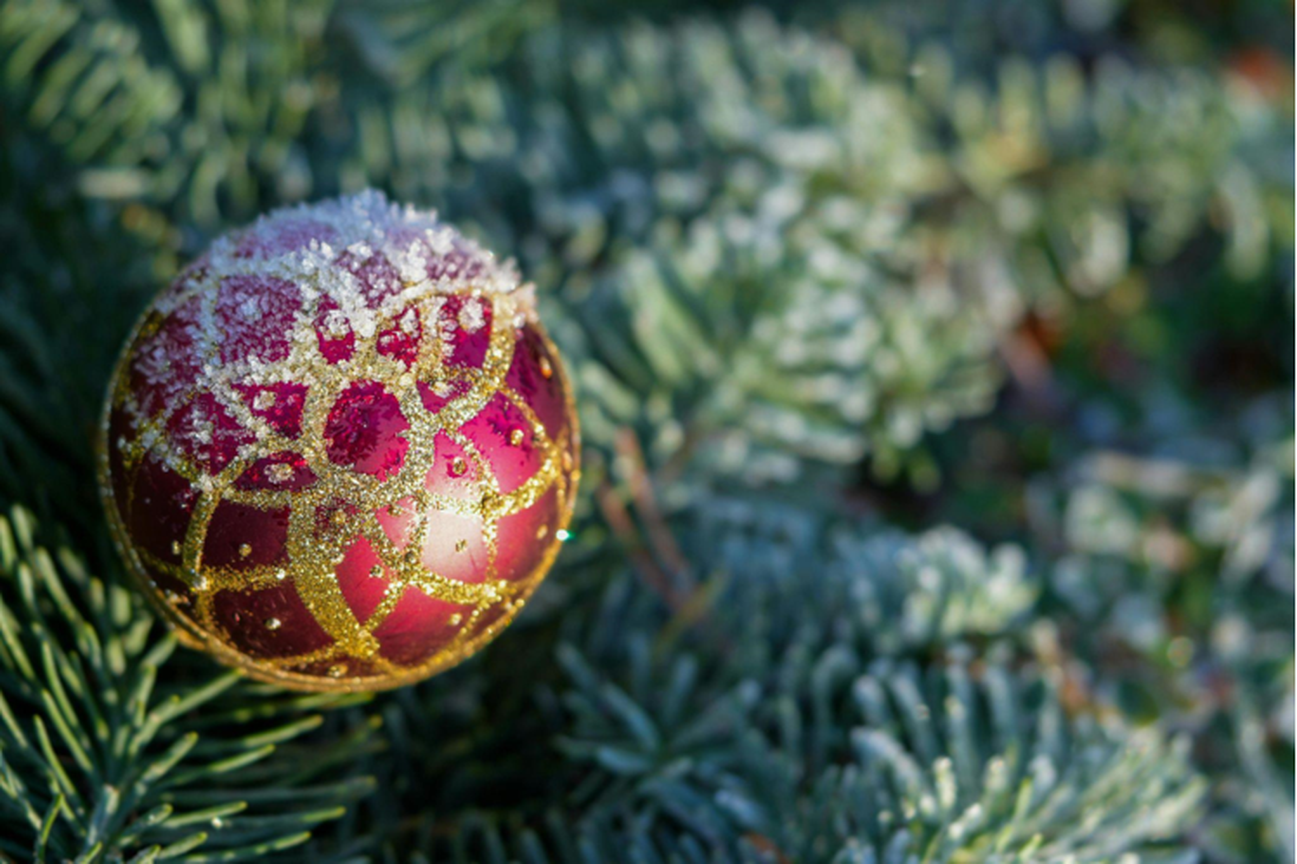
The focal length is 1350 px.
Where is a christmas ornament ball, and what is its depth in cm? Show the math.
Location: (340, 446)
Edge pixels: (285, 682), (396, 207)
Size in the image = sqrt((396 - 285)**2 + (682 - 207)**2) = 488 px
Physical size ~ 6.1 cm
Distance from the camera = focal length * physical size / size in the image = 1350 * 6.1 / 488 = 16.9 cm
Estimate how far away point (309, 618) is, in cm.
16.8
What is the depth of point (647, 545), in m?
0.213
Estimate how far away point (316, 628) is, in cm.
16.9
